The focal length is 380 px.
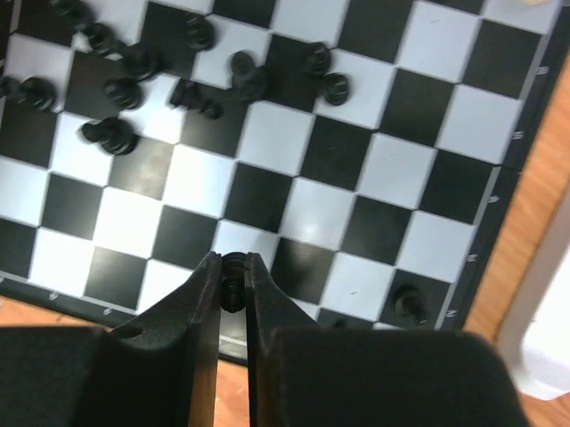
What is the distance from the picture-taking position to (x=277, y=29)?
0.610 ft

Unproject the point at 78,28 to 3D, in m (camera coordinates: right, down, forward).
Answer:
(-0.102, -0.092, 0.179)

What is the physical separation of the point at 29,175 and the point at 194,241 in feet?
0.312

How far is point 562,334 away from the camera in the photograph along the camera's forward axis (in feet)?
0.696

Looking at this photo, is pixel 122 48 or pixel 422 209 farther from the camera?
pixel 422 209

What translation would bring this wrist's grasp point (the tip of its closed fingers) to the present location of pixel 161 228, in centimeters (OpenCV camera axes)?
(-4.6, -1.1, 5.0)

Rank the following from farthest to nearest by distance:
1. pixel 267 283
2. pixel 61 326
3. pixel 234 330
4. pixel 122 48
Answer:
pixel 122 48 > pixel 267 283 > pixel 234 330 > pixel 61 326

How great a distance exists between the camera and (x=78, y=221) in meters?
0.196

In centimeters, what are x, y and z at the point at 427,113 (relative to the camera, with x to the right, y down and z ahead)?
(7.0, -4.9, 19.5)

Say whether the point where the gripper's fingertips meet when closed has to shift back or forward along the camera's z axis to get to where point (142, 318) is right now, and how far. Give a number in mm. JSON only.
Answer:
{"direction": "back", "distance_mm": 67}

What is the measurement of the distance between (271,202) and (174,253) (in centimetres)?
5.9

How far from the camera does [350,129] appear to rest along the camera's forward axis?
19.5cm

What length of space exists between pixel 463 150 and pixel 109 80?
174mm

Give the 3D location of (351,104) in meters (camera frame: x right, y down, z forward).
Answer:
(0.032, -0.054, 0.193)

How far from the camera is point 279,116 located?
19.2 centimetres

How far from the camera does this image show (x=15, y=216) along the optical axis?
0.195 meters

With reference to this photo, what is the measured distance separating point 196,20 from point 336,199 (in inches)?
4.38

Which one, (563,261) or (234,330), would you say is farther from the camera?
(563,261)

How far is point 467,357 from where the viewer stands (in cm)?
3.4

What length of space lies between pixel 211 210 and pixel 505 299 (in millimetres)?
174

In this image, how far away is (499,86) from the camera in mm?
195

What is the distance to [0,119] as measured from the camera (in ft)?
0.615

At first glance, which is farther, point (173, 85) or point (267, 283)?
point (173, 85)

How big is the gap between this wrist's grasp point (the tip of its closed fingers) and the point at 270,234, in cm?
5.5

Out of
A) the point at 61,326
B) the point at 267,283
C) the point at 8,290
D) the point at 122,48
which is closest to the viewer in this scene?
the point at 61,326

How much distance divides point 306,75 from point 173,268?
0.121 metres

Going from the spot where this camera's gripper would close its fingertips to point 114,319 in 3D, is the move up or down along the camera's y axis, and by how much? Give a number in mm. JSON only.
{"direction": "down", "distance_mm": 41}
